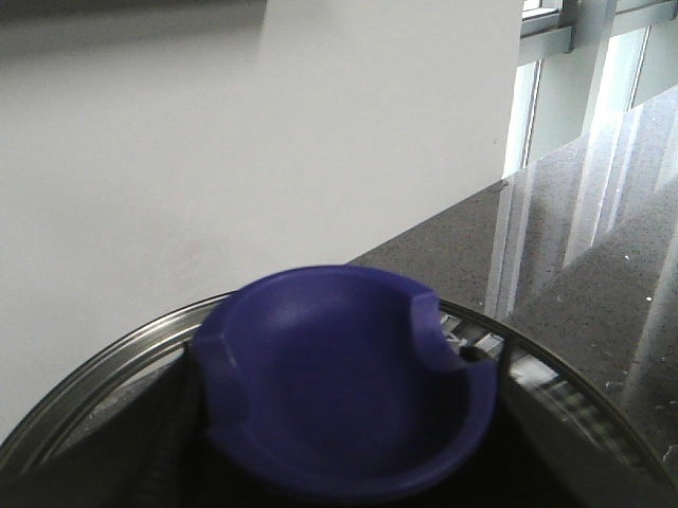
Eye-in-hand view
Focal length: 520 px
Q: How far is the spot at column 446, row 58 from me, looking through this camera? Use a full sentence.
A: The range from the camera to the spot at column 446, row 58 is 57 centimetres.
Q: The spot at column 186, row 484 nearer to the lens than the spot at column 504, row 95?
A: yep
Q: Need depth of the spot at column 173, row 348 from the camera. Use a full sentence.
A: From the lens, the spot at column 173, row 348 is about 18 centimetres away.
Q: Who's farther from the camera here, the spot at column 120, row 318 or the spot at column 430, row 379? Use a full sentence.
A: For the spot at column 120, row 318 versus the spot at column 430, row 379, the deeper object is the spot at column 120, row 318.
